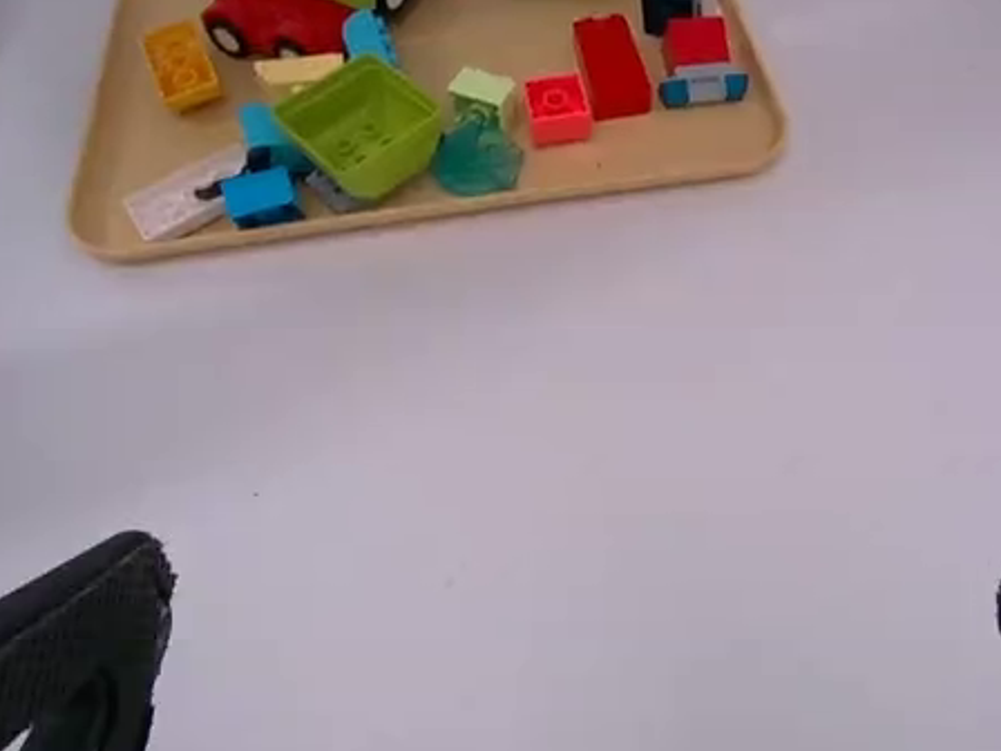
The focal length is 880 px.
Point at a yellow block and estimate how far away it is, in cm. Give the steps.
Position in the image: (184, 72)
Opposite edges: (152, 77), (206, 56)
Apparent size = sqrt((206 - 152)^2 + (77 - 56)^2) = 58 px
Physical size ≈ 3.2 cm
Distance from the camera = focal length * physical size / apparent size = 880 * 3.2 / 58 = 48.6 cm
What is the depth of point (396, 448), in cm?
37.8
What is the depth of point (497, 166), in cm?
45.7
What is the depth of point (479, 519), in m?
0.359
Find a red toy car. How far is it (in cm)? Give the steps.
Position in the image: (262, 16)
Opposite edges: (206, 10), (351, 10)
Apparent size = 351 - 206 = 145 px
Physical size ≈ 8.4 cm
Distance from the camera = focal length * physical size / apparent size = 880 * 8.4 / 145 = 51.0 cm
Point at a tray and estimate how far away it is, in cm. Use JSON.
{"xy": [481, 23], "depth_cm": 54.3}
